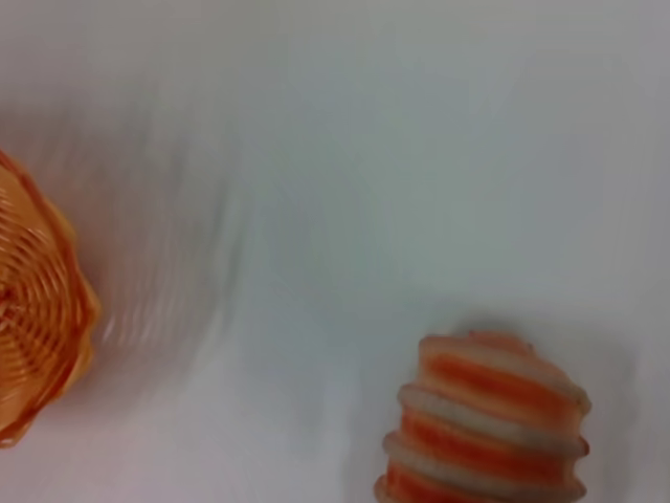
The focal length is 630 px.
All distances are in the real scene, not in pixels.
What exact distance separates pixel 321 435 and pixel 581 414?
91mm

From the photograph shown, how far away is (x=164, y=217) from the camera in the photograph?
0.26 metres

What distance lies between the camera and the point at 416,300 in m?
0.23

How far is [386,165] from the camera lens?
243 mm

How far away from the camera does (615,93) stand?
22.6 centimetres

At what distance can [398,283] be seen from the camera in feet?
0.78

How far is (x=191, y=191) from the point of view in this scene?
0.26 meters

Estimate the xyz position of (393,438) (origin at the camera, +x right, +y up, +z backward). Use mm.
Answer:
(17, -60, -207)

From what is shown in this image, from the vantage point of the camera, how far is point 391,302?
0.774 feet

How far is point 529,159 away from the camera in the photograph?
23.0 centimetres

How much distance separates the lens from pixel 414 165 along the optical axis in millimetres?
240

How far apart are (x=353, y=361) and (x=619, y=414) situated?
9.2cm

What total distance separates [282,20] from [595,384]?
0.602 feet

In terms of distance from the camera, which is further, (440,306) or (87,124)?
(87,124)

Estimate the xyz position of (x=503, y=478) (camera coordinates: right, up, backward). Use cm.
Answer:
(4.8, -6.7, -18.9)

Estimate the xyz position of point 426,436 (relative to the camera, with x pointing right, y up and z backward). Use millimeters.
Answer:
(26, -57, -199)

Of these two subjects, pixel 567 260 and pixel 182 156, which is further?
pixel 182 156

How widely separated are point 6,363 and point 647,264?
0.25 m

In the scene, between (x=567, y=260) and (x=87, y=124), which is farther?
(x=87, y=124)

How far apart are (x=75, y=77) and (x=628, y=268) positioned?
0.788ft

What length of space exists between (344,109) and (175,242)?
0.288ft
